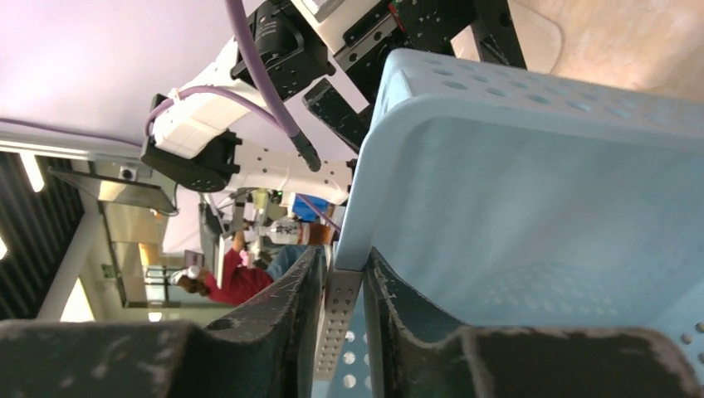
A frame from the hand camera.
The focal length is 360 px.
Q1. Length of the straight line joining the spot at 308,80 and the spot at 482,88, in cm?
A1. Around 23.8 cm.

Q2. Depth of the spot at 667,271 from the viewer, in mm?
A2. Around 194 mm.

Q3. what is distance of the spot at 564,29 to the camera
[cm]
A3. Around 40.0 cm.

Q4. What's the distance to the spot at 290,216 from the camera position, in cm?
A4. Around 134.5 cm.

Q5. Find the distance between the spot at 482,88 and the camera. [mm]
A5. Around 113 mm.

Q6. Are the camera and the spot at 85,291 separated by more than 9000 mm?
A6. No.

